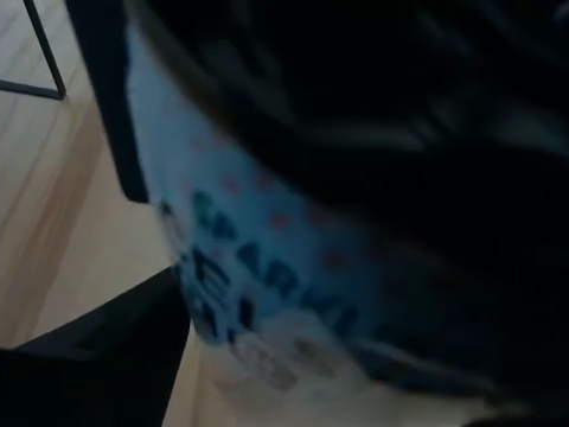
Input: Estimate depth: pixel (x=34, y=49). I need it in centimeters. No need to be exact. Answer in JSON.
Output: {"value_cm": 40}
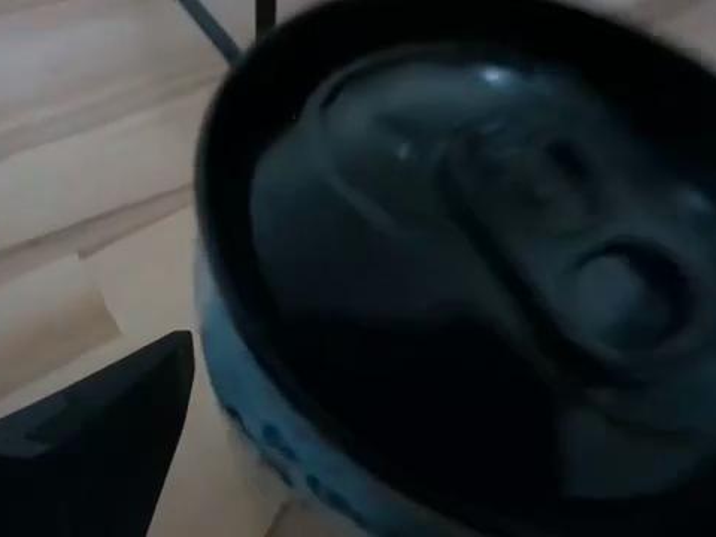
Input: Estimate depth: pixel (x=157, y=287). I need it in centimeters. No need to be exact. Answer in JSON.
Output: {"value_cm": 20}
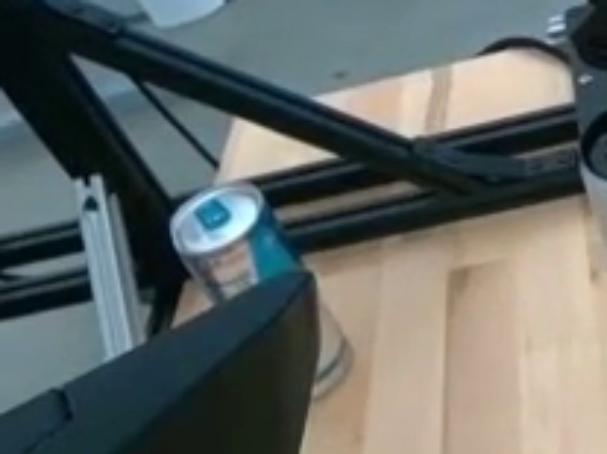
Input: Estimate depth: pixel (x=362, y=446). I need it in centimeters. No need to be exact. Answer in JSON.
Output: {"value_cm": 55}
